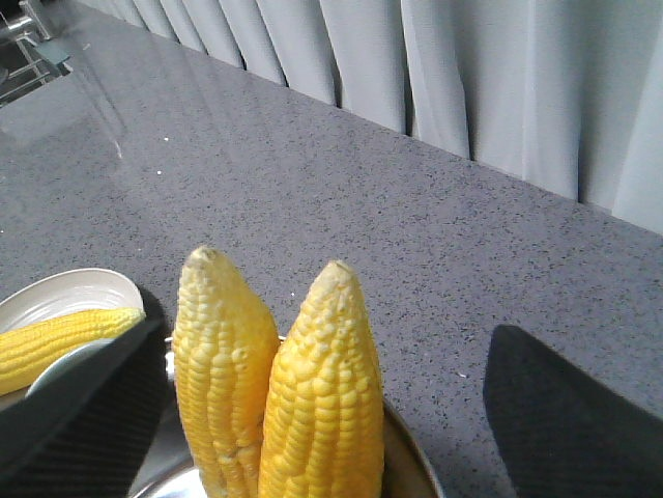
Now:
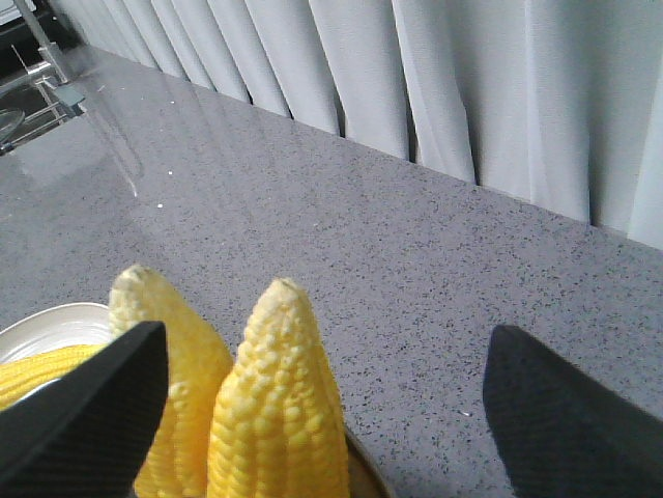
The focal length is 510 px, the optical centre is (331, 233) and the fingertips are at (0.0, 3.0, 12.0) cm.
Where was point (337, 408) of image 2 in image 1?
[378, 371]
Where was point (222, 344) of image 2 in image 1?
[270, 315]
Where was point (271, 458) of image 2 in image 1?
[327, 412]
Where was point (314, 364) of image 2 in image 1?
[362, 334]
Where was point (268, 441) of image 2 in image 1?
[325, 398]
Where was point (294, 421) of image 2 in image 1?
[347, 382]
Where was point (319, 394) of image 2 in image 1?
[366, 359]
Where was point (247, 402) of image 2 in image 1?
[306, 365]
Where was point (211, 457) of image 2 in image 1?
[270, 411]
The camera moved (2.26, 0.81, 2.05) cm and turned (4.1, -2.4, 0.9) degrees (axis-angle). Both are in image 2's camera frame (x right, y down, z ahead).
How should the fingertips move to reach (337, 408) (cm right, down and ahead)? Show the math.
Match in image 1: (378, 371)
Lens distortion: small
With the camera's turn undone = (378, 371) rotated by (-4.1, 2.4, -0.9) degrees = (403, 411)
Shift in x = 403 - 337 = 66 px
Pixels from centre = 403 - 331 = 72 px
Depth = (focal length × move right - pixels from centre × move ahead) / shift = (510 × 2.26 - 72 × 2.05) / 66 = (1152.6 - 147.6) / 66 = 1005 / 66 = 15.2 cm
Right of the camera = (x - centre x) × depth / focal length = (337 - 331) × 15.2 / 510 = 0.2 cm
Down from the camera = (y - centre y) × depth / focal length = (408 - 233) × 15.2 / 510 = 5.2 cm
From the fingertips = (right, down, depth) - fingertips = (0.2, 5.2, 15.2) - (0.0, 3.0, 12.0) = (0.2, 2.2, 3.2) cm
Would closing now pinch that exact spot? no
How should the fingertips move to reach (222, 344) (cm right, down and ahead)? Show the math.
Match in image 1: (270, 315)
Lens distortion: small
With the camera's turn undone = (270, 315) rotated by (-4.1, 2.4, -0.9) degrees = (292, 353)
Shift in x = 292 - 222 = 70 px
Pixels from centre = 292 - 331 = -39 px
Depth = (focal length × move right - pixels from centre × move ahead) / shift = (510 × 2.26 - (-39) × 2.05) / 70 = (1152.6 - (-79.95)) / 70 = 1232.55 / 70 = 17.6 cm
Right of the camera = (x - centre x) × depth / focal length = (222 - 331) × 17.6 / 510 = -3.8 cm
Down from the camera = (y - centre y) × depth / focal length = (344 - 233) × 17.6 / 510 = 3.8 cm
From the fingertips = (right, down, depth) - fingertips = (-3.8, 3.8, 17.6) - (0.0, 3.0, 12.0) = (-3.8, 0.8, 5.6) cm
Would closing now pinch that exact spot? no
